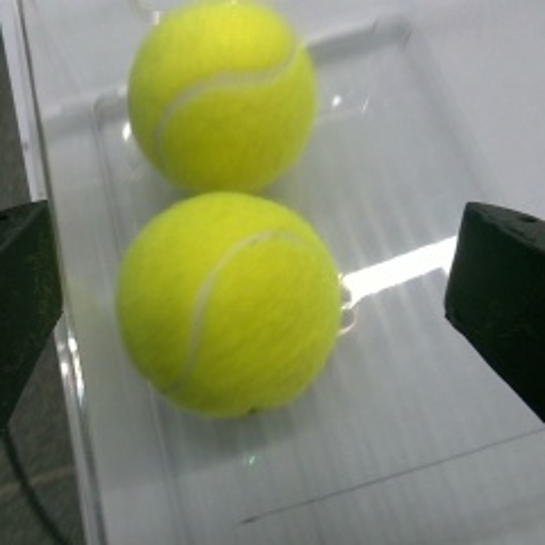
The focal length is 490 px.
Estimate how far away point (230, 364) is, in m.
0.128
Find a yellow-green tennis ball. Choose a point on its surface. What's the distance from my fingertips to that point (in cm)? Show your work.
Where the fingertips would meet: at (244, 251), depth ≈ 10.8 cm
Yellow-green tennis ball: at (228, 296), depth ≈ 12.4 cm
Forward = object depth − fingertip depth = 12.4 − 10.8 = 1.6 cm
Right of the fingertips ≈ -0.3 cm
Down from the fingertips ≈ 1.1 cm
Straight-line distance = √(forward² + right² + down²) = √(1.6² + (-0.3)² + 1.1²) = 2.0 cm
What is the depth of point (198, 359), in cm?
12.7
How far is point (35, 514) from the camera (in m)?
0.796
